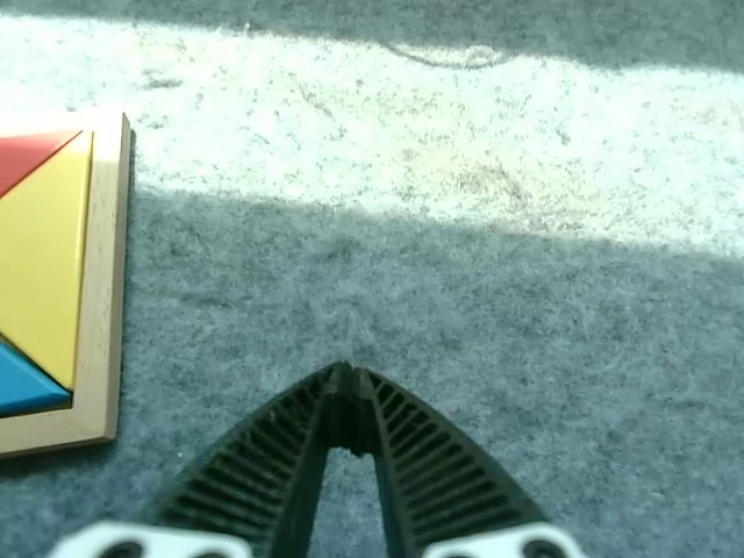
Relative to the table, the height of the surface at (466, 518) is 0.07m.
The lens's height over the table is 0.16m.
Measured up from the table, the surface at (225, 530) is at 0.08m.
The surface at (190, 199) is 0.00m above the table.
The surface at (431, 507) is 0.07m above the table.
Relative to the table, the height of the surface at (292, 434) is 0.06m.
